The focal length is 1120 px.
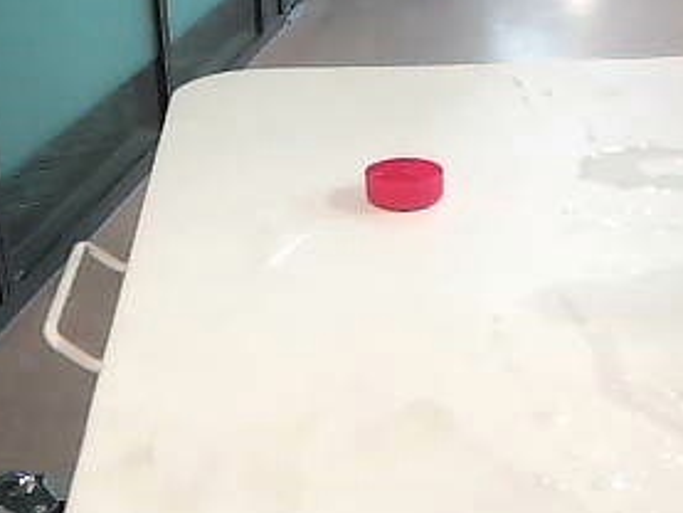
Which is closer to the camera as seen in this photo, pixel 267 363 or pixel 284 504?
pixel 284 504

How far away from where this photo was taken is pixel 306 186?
487 millimetres

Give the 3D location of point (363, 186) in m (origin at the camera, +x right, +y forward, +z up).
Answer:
(0.009, 0.486, 0.030)

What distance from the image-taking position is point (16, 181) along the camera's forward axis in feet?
6.67

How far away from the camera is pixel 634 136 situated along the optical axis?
529mm

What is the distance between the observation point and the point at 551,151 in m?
0.52

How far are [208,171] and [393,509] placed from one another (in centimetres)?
25.2

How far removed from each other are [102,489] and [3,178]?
5.847ft

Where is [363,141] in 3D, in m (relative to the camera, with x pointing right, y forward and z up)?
(0.011, 0.537, 0.055)

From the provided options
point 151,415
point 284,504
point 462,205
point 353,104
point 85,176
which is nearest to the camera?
point 284,504

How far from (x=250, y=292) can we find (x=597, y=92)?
0.886 feet

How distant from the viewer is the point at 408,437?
0.32 m

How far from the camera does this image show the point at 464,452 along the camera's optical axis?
31.4 cm

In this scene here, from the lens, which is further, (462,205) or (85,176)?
(85,176)

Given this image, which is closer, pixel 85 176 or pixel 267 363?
pixel 267 363

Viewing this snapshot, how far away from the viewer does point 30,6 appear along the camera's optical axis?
2040 mm

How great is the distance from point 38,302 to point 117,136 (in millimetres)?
536

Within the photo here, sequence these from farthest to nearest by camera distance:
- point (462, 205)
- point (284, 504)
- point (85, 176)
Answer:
point (85, 176), point (462, 205), point (284, 504)

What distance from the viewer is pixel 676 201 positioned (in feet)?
1.52

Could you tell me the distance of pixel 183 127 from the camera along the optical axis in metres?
0.56

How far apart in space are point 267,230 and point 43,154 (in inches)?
70.95

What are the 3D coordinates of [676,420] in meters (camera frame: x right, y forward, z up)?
(0.092, 0.327, -0.045)

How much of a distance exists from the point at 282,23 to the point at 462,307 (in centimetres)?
354.6
